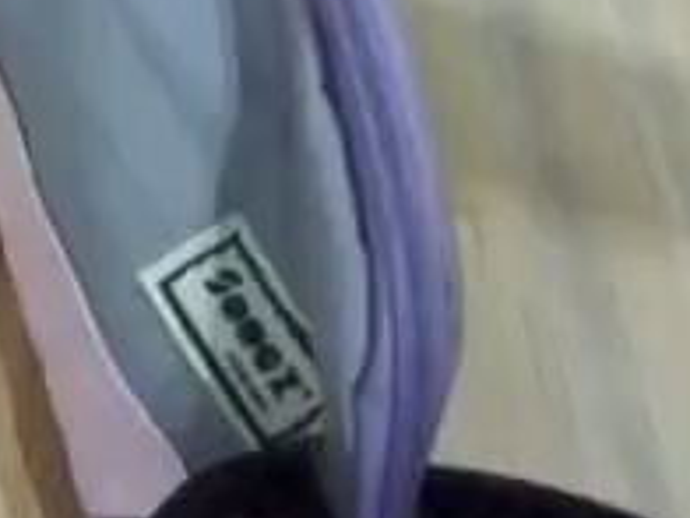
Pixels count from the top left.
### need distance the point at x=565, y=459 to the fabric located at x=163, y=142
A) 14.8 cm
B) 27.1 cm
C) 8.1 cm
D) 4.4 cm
A) 14.8 cm

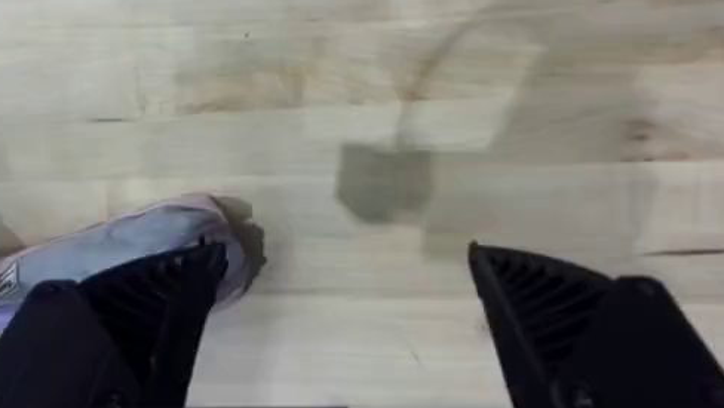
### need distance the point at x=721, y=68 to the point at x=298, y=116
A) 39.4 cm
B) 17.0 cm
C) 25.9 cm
C) 25.9 cm

